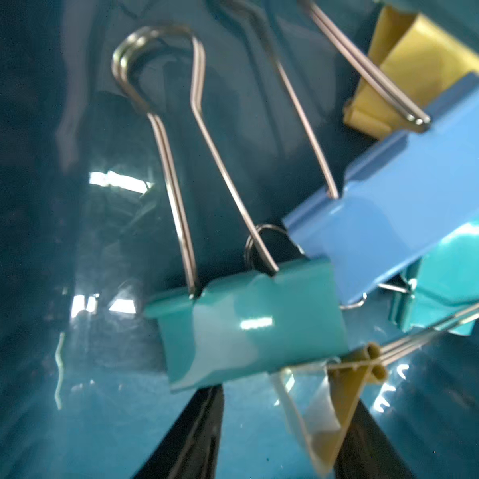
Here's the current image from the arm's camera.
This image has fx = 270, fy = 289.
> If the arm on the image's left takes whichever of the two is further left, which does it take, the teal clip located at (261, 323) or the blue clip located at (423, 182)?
The teal clip
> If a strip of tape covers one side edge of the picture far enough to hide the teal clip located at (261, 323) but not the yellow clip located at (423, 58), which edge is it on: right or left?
Left
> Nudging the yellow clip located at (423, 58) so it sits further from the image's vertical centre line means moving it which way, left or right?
Right
